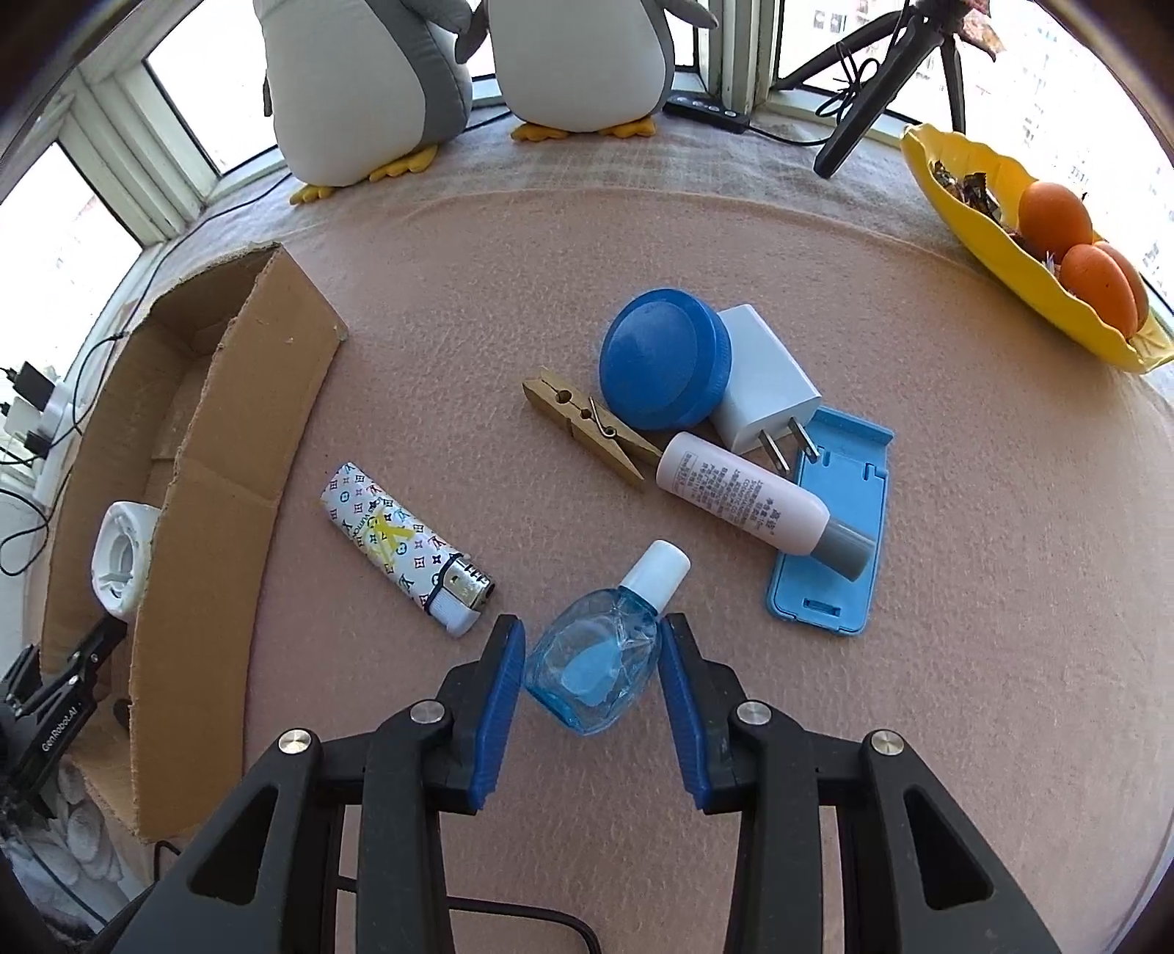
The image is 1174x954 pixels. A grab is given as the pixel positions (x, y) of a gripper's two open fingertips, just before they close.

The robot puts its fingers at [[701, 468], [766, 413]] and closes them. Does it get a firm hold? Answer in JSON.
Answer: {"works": false, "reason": "too_narrow"}

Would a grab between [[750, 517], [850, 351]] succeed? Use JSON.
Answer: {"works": false, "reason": "finger_hits_object"}

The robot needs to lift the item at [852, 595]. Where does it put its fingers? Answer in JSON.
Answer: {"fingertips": [[638, 521], [810, 375]]}

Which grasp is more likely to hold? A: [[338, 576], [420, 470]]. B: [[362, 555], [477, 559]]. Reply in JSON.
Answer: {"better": "A", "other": "too_narrow"}

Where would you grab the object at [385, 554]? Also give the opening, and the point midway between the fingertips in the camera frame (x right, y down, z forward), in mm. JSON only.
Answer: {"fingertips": [[366, 593], [437, 495]], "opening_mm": 45, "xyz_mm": [-68, 12, 154]}

